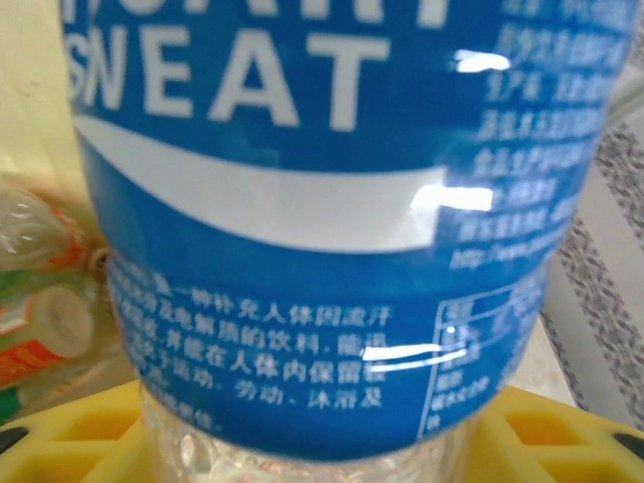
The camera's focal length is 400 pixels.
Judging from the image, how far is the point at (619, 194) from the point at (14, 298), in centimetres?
85.5

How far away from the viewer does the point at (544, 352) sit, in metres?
0.699

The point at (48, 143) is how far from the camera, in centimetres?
28.4

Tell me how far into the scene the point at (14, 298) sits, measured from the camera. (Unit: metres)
0.291

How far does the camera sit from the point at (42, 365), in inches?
11.2

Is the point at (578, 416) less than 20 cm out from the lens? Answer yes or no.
Yes

